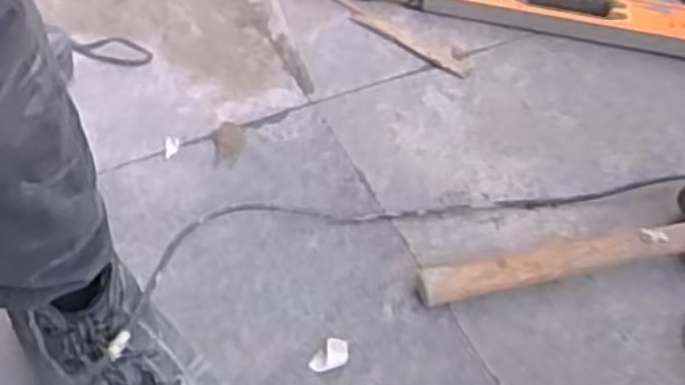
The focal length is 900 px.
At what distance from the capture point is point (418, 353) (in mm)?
796

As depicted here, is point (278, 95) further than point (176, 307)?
Yes

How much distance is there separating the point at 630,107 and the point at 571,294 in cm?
26.4

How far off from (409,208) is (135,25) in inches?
15.92

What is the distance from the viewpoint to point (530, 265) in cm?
81.5

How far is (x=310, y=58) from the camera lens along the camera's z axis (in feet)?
3.403

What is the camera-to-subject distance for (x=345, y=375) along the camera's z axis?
30.90 inches

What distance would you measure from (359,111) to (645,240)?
1.064 ft

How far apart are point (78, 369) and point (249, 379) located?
0.172 meters

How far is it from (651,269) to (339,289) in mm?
305

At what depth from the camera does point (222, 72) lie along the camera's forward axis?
3.297 feet

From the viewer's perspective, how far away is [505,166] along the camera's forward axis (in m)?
0.953

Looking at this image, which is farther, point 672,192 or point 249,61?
point 249,61

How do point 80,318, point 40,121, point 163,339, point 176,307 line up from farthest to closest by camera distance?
point 176,307
point 163,339
point 80,318
point 40,121

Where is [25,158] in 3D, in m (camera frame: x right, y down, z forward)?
(-0.181, -0.020, 0.508)

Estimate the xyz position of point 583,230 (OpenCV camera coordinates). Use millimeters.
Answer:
(231, 37, 873)

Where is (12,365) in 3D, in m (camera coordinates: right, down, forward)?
(-0.283, 0.148, 0.769)

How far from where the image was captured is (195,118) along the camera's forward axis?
0.959m

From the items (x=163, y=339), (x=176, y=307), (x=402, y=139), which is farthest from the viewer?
(x=402, y=139)

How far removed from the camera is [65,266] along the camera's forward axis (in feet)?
2.022

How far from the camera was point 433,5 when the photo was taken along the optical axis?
1.092 m

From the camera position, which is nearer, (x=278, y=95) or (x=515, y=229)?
(x=515, y=229)

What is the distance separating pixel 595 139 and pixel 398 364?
13.80 inches
